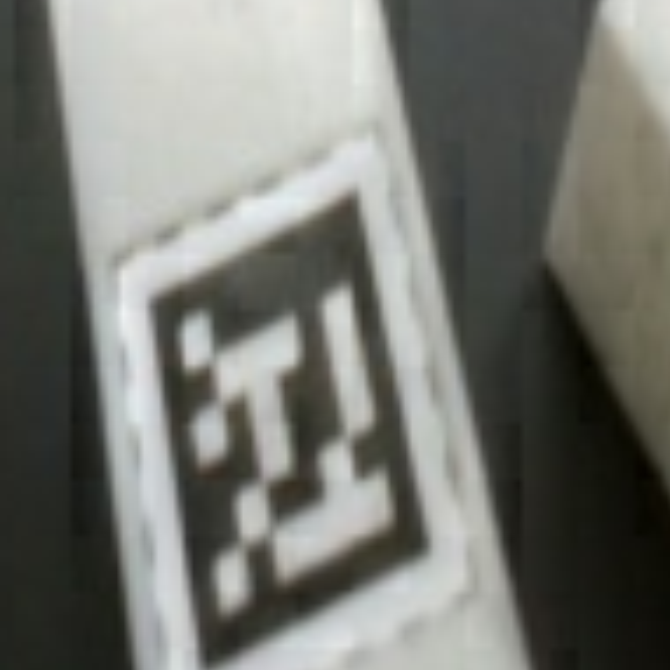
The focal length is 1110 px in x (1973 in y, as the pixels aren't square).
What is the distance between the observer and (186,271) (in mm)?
99

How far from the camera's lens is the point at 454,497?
0.308 ft

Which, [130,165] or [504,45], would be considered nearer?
[130,165]

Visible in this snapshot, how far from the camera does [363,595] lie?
0.09 meters

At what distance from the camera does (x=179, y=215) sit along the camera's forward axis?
0.329 feet

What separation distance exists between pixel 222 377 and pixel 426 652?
0.86 inches

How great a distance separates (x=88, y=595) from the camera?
12.4cm

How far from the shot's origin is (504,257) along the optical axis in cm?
13.2

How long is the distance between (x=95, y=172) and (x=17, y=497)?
3.4cm

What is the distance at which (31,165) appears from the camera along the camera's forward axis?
0.14 metres

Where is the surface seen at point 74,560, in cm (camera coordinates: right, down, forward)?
(-2.9, 1.4, 12.5)

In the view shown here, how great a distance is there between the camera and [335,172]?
10.1 centimetres

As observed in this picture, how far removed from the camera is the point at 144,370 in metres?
0.10

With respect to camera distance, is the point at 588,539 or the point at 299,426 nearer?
the point at 299,426

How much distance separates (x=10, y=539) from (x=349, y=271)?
0.161ft

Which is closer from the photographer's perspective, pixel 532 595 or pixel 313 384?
pixel 313 384

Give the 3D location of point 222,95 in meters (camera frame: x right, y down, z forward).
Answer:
(-0.011, -0.013, 0.104)

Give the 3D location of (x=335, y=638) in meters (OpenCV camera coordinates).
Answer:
(0.000, 0.014, 0.091)

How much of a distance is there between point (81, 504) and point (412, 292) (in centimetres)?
4.7

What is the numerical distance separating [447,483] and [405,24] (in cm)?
5.4

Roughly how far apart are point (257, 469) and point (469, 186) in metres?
0.05
